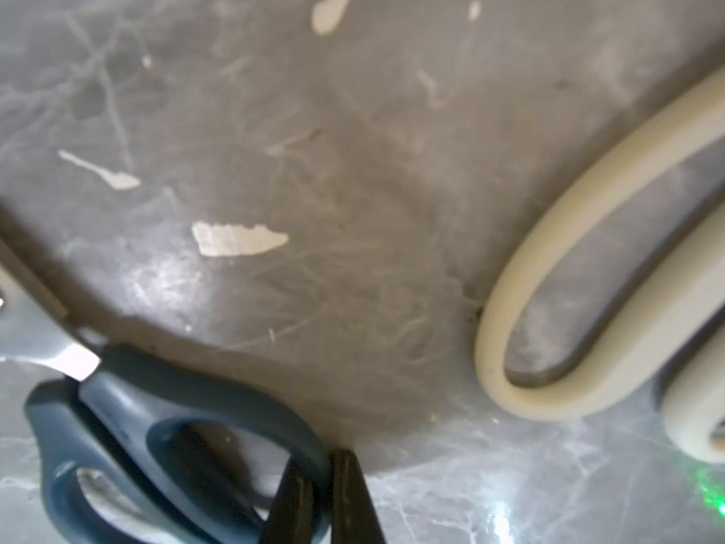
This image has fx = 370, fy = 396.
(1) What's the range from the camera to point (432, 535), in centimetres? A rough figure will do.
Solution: 11 cm
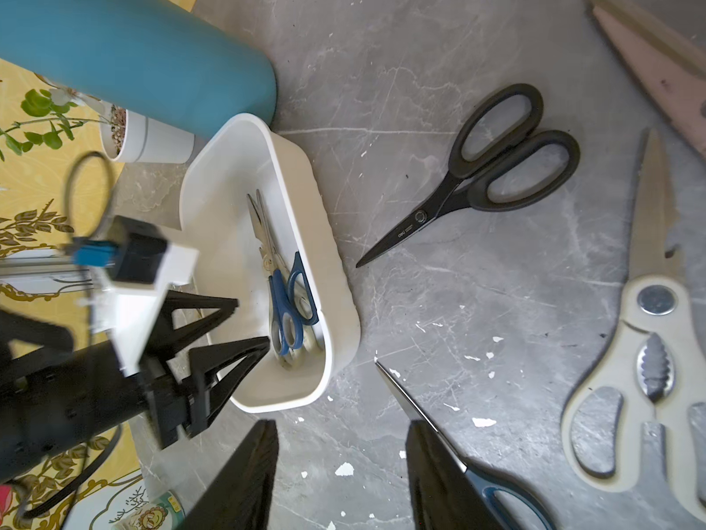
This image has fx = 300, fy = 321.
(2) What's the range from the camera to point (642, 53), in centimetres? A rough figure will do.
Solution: 18 cm
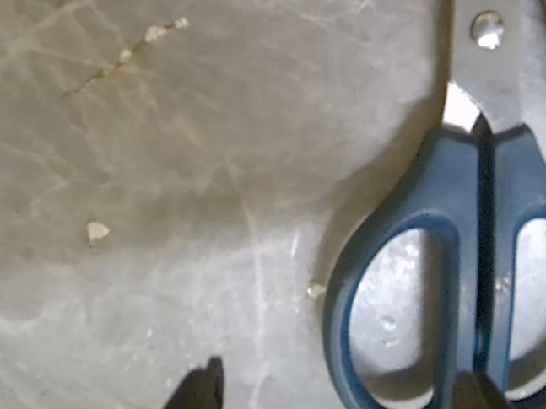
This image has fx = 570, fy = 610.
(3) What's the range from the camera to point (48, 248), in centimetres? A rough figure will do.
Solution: 13 cm
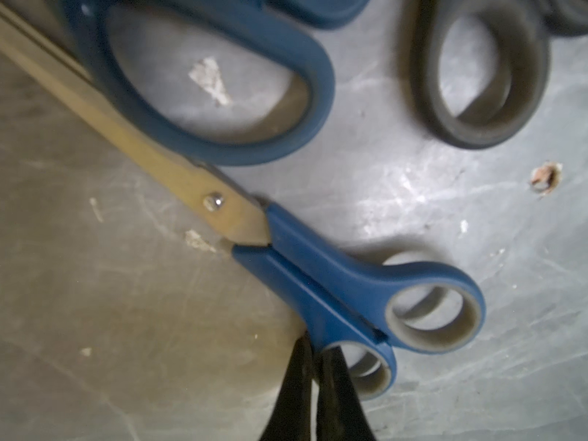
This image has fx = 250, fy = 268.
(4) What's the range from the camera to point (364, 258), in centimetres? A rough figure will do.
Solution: 8 cm
